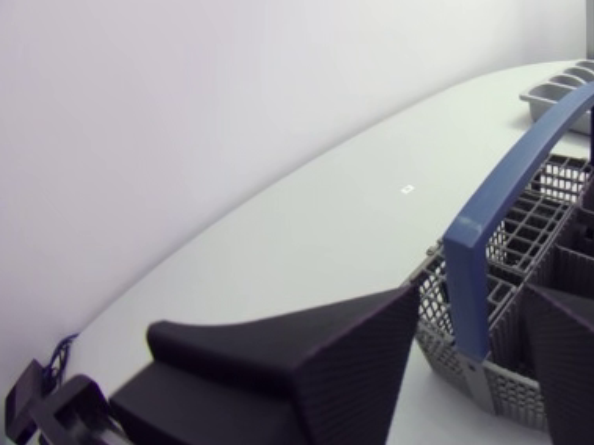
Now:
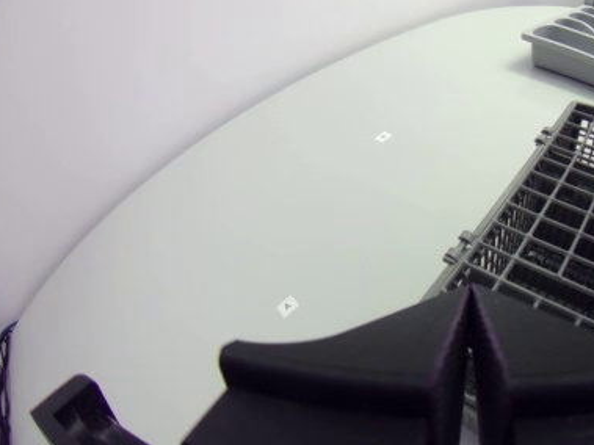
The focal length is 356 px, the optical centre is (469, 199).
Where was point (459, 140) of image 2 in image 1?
[466, 188]
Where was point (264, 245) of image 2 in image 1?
[314, 270]
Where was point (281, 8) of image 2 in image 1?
[319, 84]
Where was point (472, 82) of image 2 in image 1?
[479, 140]
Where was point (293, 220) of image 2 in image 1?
[338, 252]
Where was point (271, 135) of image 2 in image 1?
[318, 190]
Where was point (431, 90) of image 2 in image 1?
[446, 149]
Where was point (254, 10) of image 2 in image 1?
[297, 86]
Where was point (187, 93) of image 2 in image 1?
[244, 154]
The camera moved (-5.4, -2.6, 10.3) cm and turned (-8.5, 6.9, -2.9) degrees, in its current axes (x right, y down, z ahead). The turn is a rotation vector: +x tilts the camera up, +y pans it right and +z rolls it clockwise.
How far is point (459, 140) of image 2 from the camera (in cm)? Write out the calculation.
Match in image 1: (466, 188)
Lens distortion: small
With the camera's turn undone = (466, 188) rotated by (8.5, -6.9, 2.9) degrees = (424, 133)
Disparity in x = 424 - 459 = -35 px
Pixels from centre = 424 - 469 = -45 px
Depth = (focal length × move right - pixels from centre × move ahead) / disparity = (356 × (-5.4) - (-45) × 10.3) / (-35) = (-1922.4 - (-463.5)) / (-35) = -1458.9 / (-35) = 41.7 cm
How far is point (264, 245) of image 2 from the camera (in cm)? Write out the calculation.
Match in image 1: (314, 270)
Lens distortion: too large to triangulate
Depth ≈ 30.7 cm
